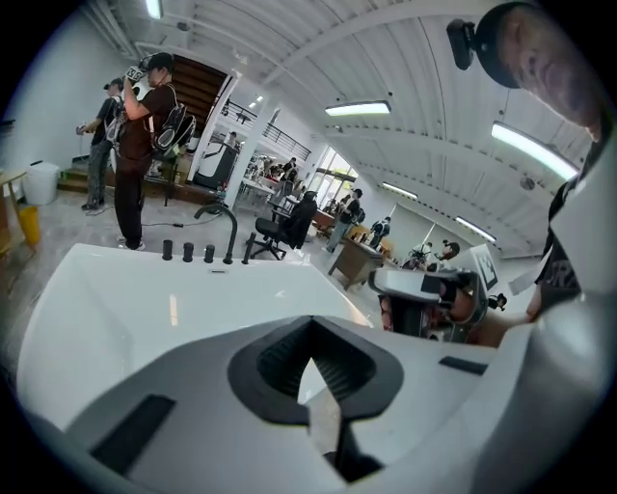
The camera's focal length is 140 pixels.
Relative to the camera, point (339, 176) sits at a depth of 435 cm.
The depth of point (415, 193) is 334 cm.
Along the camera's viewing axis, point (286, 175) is 343 cm out.
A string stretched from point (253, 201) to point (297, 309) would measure 281 cm.
